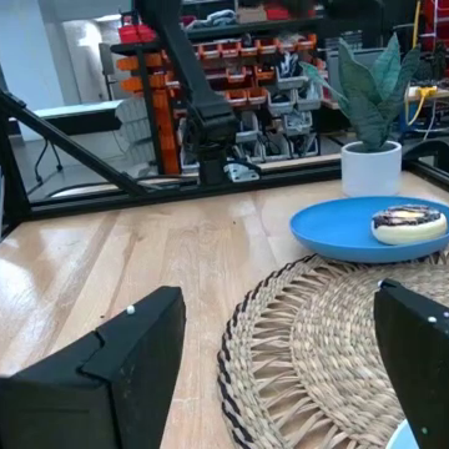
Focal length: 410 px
(1) How much more must the gripper move forward for its fingers to be level with the plate located at x=331, y=226 (cm)?
Solution: 40.0
(2) Tell the distance of the fingers tips to the white-frosted donut. Report lengths in cm.
Solution: 38.2
(3) lateral delta fingertips to the plate located at x=331, y=226
Report lengths in cm. Use signs: + is right.
Solution: +10.7
